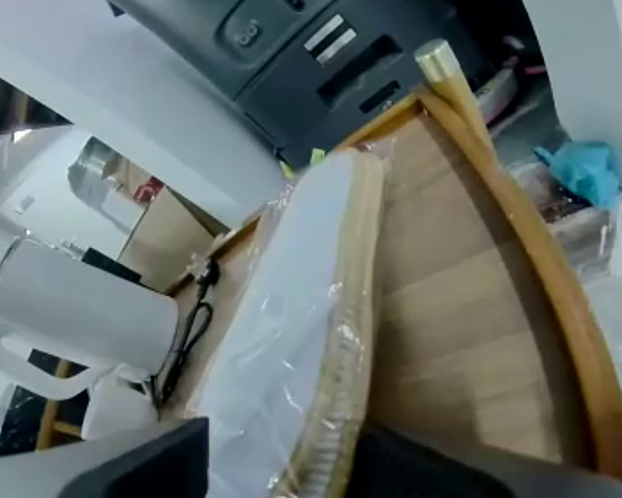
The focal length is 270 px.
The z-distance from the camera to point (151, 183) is 42.9in.
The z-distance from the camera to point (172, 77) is 28.6in.
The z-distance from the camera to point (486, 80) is 22.6in.
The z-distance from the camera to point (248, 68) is 22.0in.
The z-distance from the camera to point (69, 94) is 17.4in.
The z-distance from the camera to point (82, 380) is 9.6in.
